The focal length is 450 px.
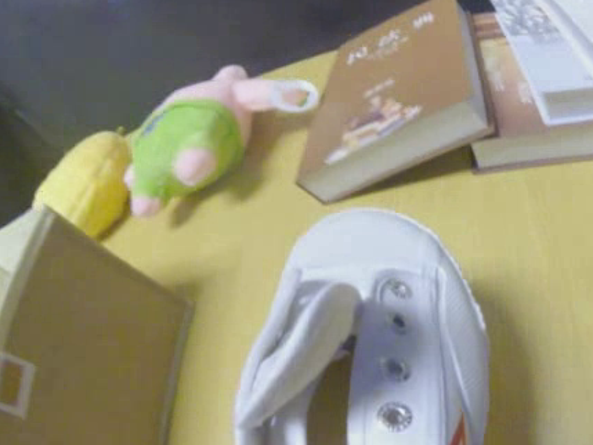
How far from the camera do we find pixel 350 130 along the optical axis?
374 mm

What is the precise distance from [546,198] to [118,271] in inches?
13.18

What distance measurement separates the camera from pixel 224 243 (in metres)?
0.443

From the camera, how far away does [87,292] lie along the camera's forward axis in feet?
1.035

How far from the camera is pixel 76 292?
0.306 meters

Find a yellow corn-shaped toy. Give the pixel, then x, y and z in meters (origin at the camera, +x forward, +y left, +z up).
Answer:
(87, 184), at (0.566, 0.286, 0.070)

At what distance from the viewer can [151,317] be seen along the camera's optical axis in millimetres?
365

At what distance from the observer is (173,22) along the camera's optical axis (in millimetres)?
717

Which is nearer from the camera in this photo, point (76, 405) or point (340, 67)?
point (76, 405)

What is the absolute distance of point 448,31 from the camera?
0.379m

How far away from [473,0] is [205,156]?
0.508m

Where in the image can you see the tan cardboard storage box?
(58, 402)

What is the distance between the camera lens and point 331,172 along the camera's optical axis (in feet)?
1.211

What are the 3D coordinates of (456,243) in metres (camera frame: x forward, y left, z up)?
(0.309, -0.113, -0.016)

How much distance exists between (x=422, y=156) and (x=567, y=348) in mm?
193

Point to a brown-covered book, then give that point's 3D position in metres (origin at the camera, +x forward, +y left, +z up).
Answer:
[391,98], at (0.360, -0.071, 0.119)

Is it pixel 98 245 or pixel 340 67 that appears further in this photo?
pixel 340 67

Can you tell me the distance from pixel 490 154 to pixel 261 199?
0.225 m

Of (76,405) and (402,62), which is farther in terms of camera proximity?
(402,62)

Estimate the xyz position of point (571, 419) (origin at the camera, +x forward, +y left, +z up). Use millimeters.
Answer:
(193, -147, -124)
